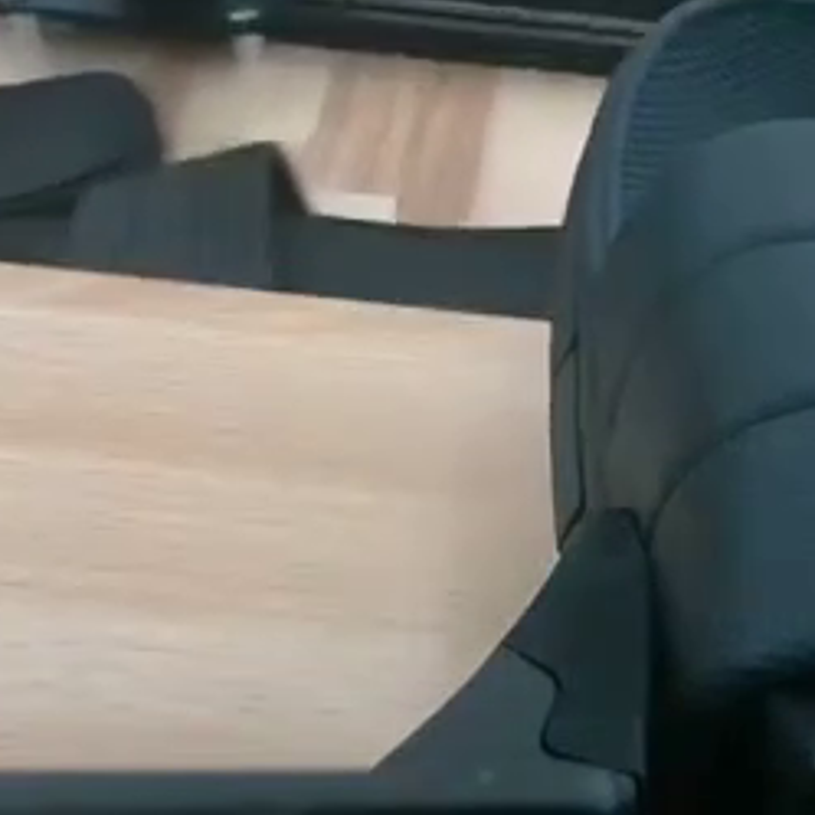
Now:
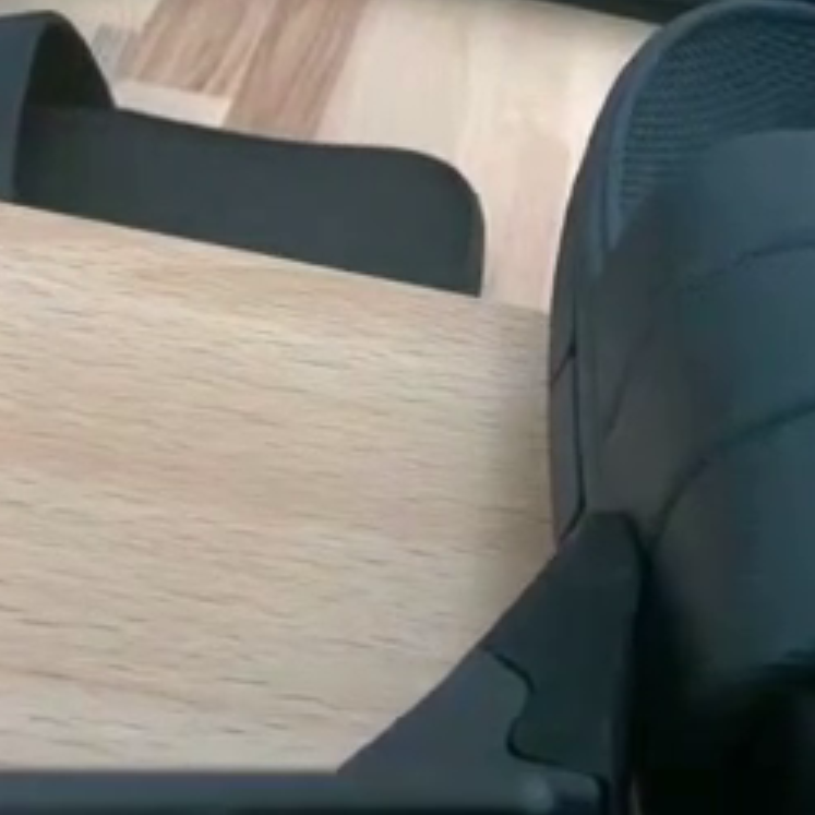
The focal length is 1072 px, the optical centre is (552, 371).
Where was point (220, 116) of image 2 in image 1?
[390, 212]
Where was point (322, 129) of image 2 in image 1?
[474, 215]
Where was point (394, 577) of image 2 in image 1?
hidden
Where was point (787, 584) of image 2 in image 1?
on the gripper
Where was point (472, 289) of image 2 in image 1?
hidden
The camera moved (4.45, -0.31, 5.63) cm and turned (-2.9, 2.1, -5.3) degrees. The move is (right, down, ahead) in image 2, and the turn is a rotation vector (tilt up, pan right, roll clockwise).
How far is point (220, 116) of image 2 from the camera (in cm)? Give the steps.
In image 1: (390, 212)
Lens distortion: small
With the camera's turn undone = (390, 212) rotated by (2.9, -2.1, 5.3) degrees = (366, 139)
Disparity in x = 366 - 220 = 146 px
Pixels from centre = 366 - 552 = -186 px
Depth = (focal length * move right - pixels from centre * move ahead) / disparity = (1072 * 4.45 - (-186) * 5.63) / 146 = (4770.4 - (-1047.18)) / 146 = 5817.58 / 146 = 39.8 cm
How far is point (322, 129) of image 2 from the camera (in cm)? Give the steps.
In image 1: (474, 215)
Lens distortion: small
With the camera's turn undone = (474, 215) rotated by (2.9, -2.1, 5.3) degrees = (451, 150)
Disparity in x = 451 - 322 = 129 px
Pixels from centre = 451 - 552 = -101 px
Depth = (focal length * move right - pixels from centre * move ahead) / disparity = (1072 * 4.45 - (-101) * 5.63) / 129 = (4770.4 - (-568.63)) / 129 = 5339.03 / 129 = 41.4 cm
